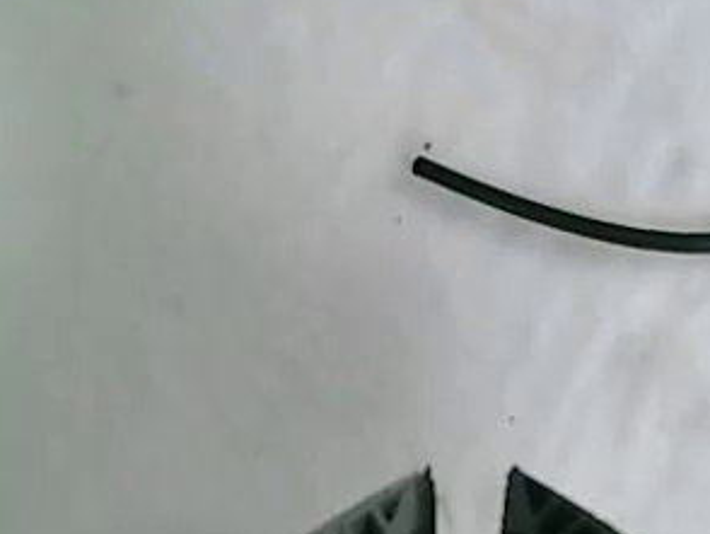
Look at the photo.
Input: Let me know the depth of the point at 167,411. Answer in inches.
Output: 6.6 in
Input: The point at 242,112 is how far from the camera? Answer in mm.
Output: 171 mm
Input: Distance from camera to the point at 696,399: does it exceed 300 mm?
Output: Nope
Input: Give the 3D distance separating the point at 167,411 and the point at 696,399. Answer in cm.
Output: 7.8 cm
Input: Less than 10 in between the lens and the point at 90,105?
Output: Yep
